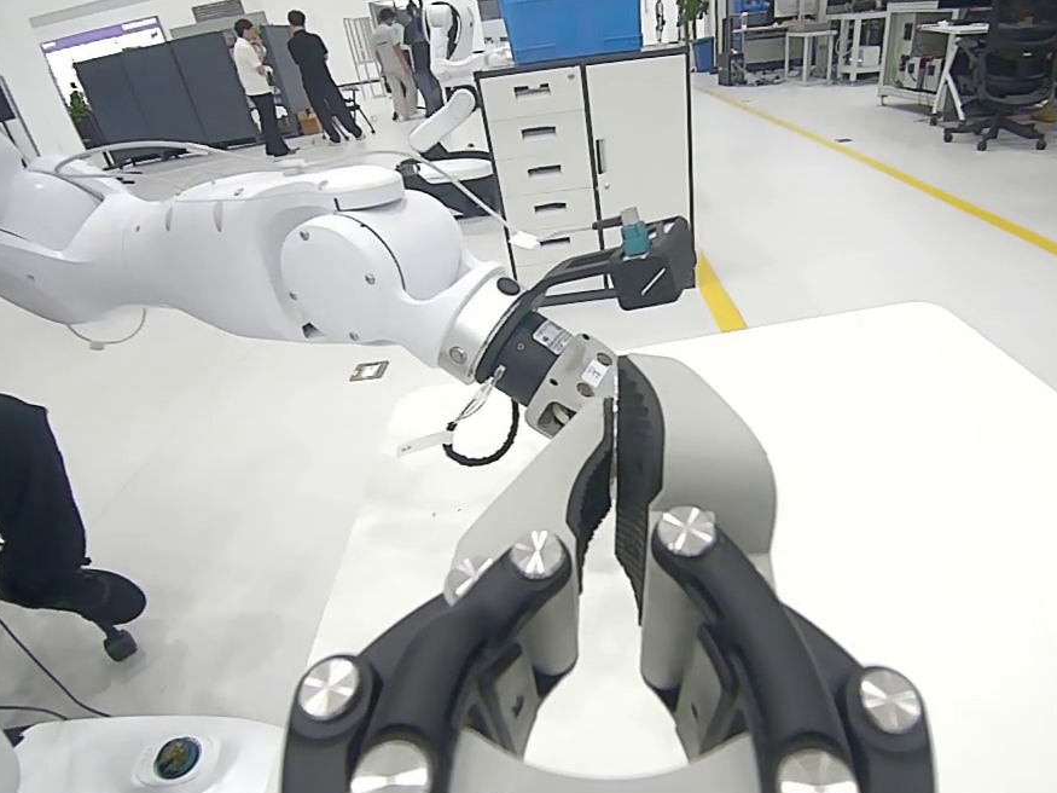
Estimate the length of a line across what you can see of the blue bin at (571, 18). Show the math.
True span ≈ 48.9 cm
Edges: (506, 26), (641, 9)
Apparent span = √((641 − 506)² + (26 − 9)²) = 136 px
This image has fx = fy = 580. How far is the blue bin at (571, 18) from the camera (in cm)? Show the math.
Depth = focal length × true span ÷ apparent span = 580 × 48.9 ÷ 136 = 208.5 cm
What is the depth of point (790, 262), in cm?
265.2
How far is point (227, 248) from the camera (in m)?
0.344
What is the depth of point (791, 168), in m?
3.918
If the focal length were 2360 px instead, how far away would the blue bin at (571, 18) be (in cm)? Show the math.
Depth = focal length × true span ÷ apparent span = 2360 × 48.9 ÷ 136 = 848.6 cm
